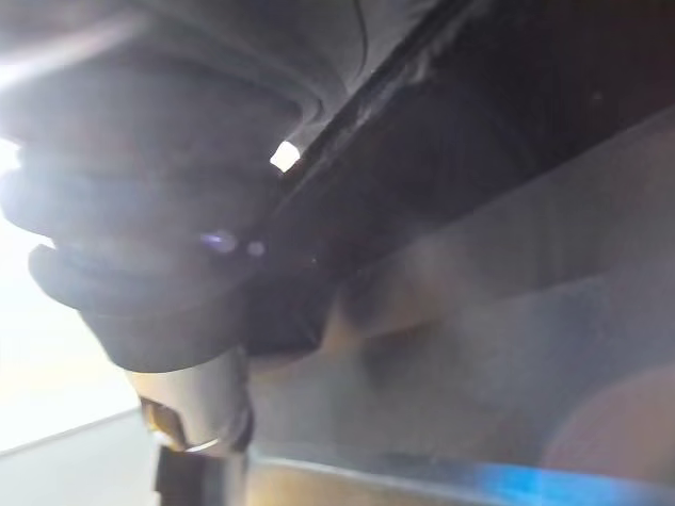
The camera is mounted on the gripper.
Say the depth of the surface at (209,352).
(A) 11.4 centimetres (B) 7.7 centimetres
(B)
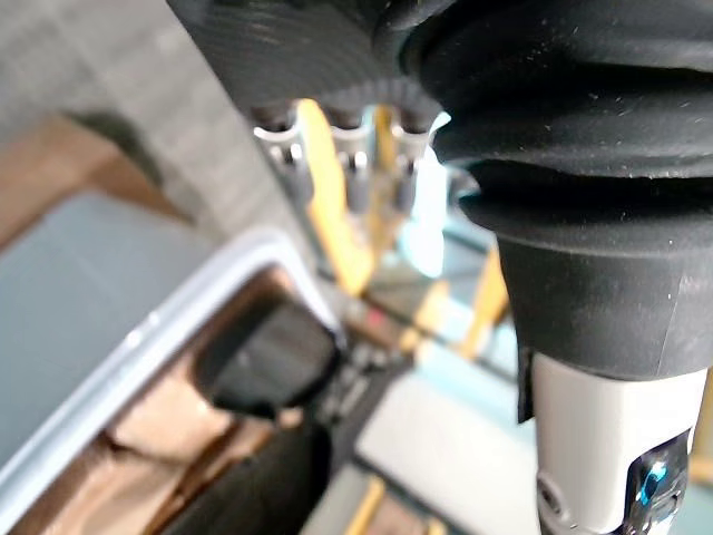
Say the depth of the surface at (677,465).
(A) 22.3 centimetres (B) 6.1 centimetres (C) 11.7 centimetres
(C)
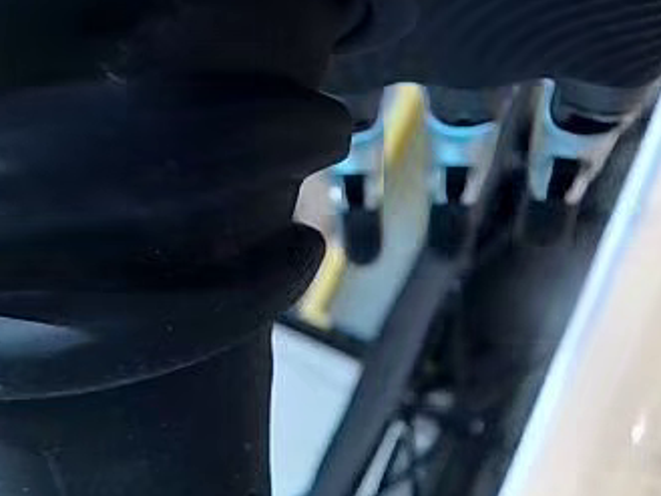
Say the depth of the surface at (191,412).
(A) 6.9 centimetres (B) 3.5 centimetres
(A)
